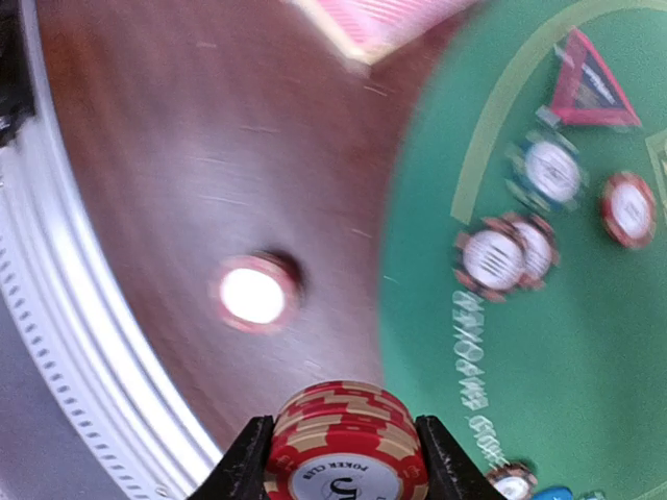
1. At what distance from the camera does the spot at (390, 131) appear? I need it in centimeters.
16.9
2. Find the depth of the spot at (602, 421). I need it in centimeters.
17.9
3. What's the distance between the spot at (390, 131) and the spot at (479, 126)? I need it in centimeters.
4.7
4. Is the spot at (560, 414) at less than 40 cm from the camera? Yes or no?
Yes.
5. Say the depth of the spot at (78, 402). I need it in centimeters.
20.5
6. how far is the spot at (602, 421) from the spot at (78, 402) in real life
I need it in centimeters.
38.9
